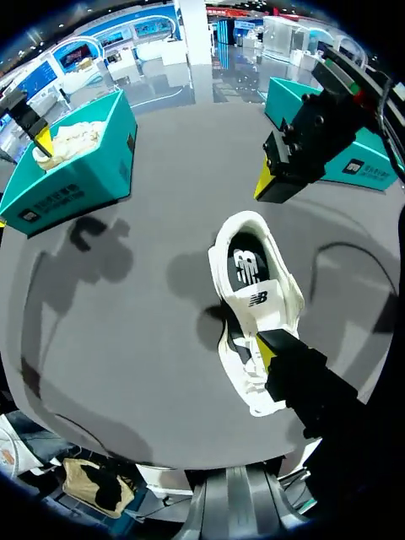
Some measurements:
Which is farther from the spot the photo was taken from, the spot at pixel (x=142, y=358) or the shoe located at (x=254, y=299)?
the spot at pixel (x=142, y=358)

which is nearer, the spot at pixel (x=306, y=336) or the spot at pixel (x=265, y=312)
the spot at pixel (x=265, y=312)

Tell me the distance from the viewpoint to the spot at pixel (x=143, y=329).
27.6 centimetres

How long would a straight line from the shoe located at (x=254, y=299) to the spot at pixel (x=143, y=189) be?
29.7 centimetres

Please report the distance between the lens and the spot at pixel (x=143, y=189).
33.4 centimetres

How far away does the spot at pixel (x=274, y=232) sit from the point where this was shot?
28.9 centimetres

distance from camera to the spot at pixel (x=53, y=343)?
28.2 centimetres

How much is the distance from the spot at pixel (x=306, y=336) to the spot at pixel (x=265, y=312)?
14.8 centimetres

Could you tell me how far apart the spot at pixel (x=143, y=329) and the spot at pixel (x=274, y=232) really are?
28.0 centimetres

